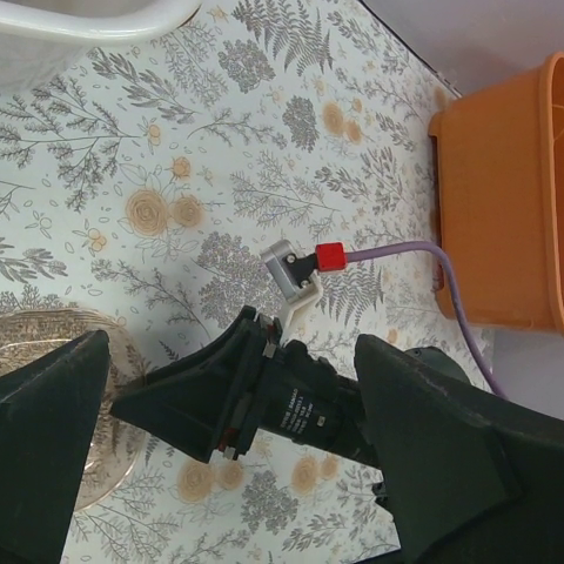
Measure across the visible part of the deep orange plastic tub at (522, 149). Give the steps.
Physical size ~ 33.5 cm
Edges: (511, 79), (539, 330)
Size in pixels = sqrt((539 - 511)**2 + (330 - 79)**2) = 253 px
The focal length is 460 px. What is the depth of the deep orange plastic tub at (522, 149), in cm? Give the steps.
Distance from the camera = focal length * physical size / size in pixels = 460 * 33.5 / 253 = 60.9 cm
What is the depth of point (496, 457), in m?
0.069
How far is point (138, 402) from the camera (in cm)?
32.5
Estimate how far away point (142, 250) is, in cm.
38.3
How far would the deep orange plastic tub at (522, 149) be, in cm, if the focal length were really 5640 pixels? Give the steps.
Distance from the camera = focal length * physical size / size in pixels = 5640 * 33.5 / 253 = 746.8 cm
